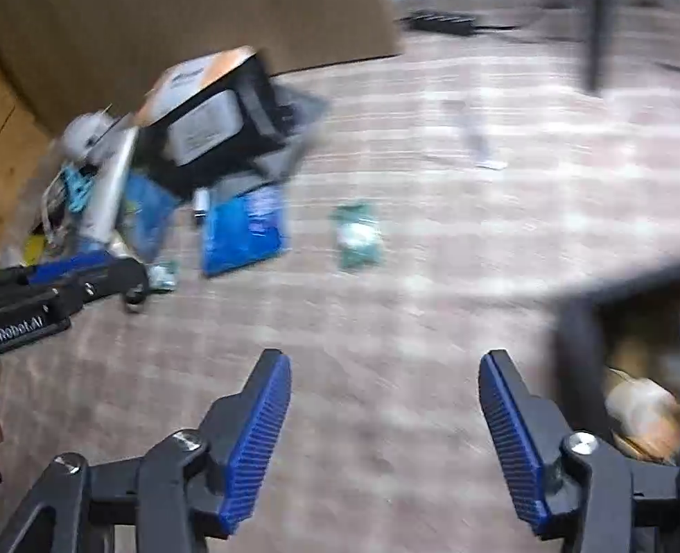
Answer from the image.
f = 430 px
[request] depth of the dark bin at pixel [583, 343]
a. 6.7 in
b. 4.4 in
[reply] a
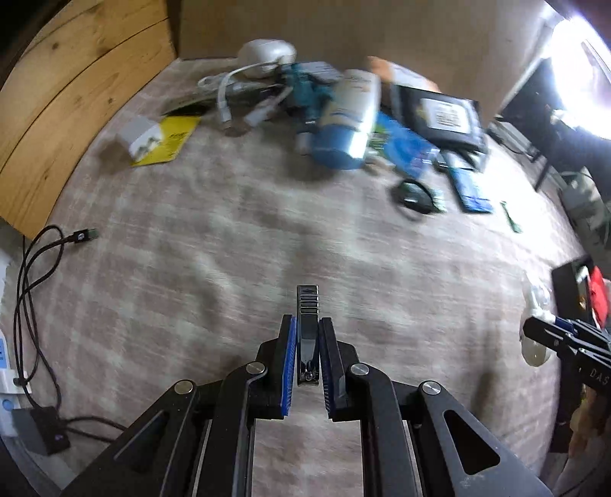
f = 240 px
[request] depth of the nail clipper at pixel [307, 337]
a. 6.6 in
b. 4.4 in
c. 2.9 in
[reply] b
